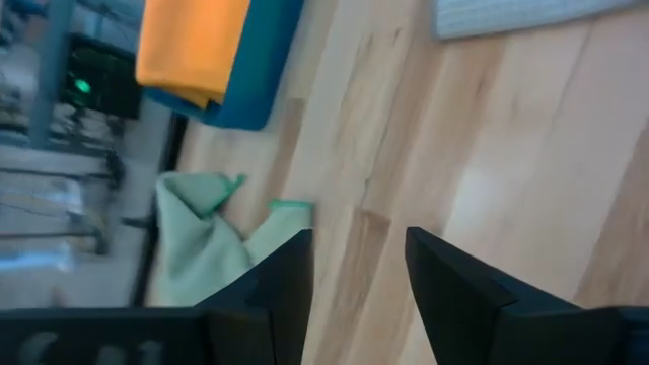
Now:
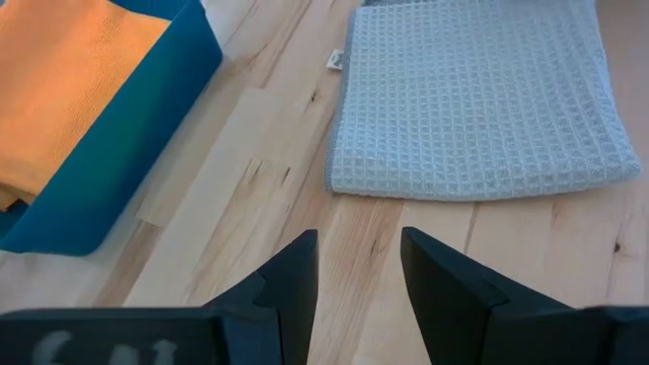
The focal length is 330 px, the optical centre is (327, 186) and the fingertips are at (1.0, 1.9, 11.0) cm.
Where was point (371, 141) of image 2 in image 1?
out of view
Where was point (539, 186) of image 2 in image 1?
out of view
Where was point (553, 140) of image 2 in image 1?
out of view
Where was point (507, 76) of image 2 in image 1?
out of view
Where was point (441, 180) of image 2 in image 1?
[551, 0]
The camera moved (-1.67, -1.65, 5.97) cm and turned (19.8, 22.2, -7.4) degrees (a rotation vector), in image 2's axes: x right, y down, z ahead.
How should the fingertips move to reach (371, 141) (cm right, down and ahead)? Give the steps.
In image 1: out of view, so can't triangulate
Depth by eye ≈ 23.2 cm
Right of the camera = (x - centre x) × depth / focal length = (371 - 327) × 23.2 / 330 = 3.1 cm
Down from the camera = (y - centre y) × depth / focal length = (141 - 186) × 23.2 / 330 = -3.2 cm
Offset = (right, down, depth) - fingertips = (3.1, -3.2, 23.2) - (1.0, 1.9, 11.0) = (2.1, -5.1, 12.2) cm
Between the fingers? no
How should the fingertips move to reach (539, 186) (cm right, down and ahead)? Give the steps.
In image 1: out of view, so can't triangulate
Depth by eye ≈ 19.5 cm
Right of the camera ≈ 12.7 cm
Down from the camera ≈ 0.0 cm
Offset = (right, down, depth) - fingertips = (12.7, 0.0, 19.5) - (1.0, 1.9, 11.0) = (11.7, -1.9, 8.5) cm
Between the fingers? no
